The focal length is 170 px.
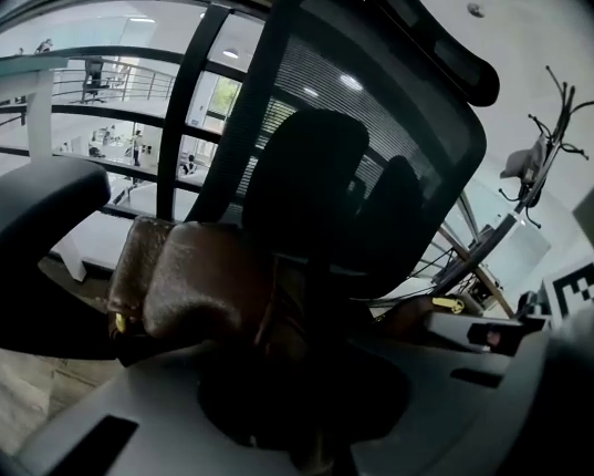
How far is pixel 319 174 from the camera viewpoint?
231 mm

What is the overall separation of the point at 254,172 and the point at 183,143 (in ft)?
1.191

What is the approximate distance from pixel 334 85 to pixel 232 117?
0.487 feet

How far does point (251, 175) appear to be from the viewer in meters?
0.214

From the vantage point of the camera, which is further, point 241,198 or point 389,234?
point 389,234

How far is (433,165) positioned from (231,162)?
0.354 metres

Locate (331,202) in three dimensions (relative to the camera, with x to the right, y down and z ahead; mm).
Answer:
(53, -56, 253)

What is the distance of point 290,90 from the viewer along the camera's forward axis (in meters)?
0.178

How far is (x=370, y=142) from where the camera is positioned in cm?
22.2

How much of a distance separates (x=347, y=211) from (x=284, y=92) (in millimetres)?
199

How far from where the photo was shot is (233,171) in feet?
0.660

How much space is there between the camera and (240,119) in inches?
6.93

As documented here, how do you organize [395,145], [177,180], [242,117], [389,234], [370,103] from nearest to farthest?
[242,117] < [370,103] < [395,145] < [389,234] < [177,180]

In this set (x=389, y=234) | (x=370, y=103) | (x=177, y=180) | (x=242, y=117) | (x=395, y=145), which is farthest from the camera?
(x=177, y=180)

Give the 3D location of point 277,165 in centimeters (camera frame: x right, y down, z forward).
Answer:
(-2.7, -9.9, 21.5)

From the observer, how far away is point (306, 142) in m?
0.208

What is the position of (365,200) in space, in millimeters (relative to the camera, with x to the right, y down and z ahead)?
(114, -62, 262)

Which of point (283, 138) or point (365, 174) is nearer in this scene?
point (283, 138)

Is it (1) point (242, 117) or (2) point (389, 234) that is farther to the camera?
(2) point (389, 234)

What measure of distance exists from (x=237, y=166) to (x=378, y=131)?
0.718ft

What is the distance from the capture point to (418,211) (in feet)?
0.943

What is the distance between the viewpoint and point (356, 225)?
28.1 centimetres

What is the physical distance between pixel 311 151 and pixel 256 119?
0.278 feet
